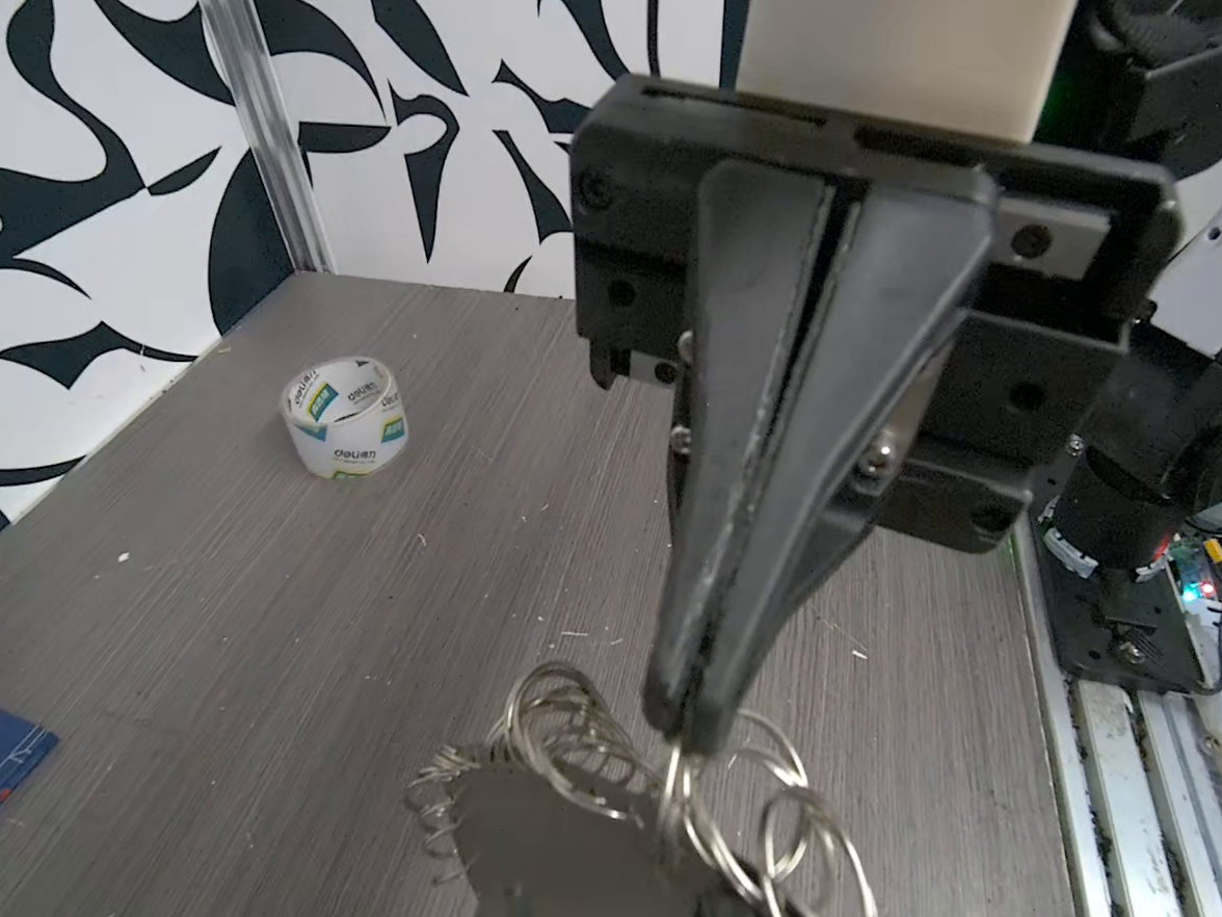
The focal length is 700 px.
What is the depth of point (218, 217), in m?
0.707
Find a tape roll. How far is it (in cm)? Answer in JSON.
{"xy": [365, 445], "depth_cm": 52.4}
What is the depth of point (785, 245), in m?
0.108
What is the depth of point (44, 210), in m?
0.546
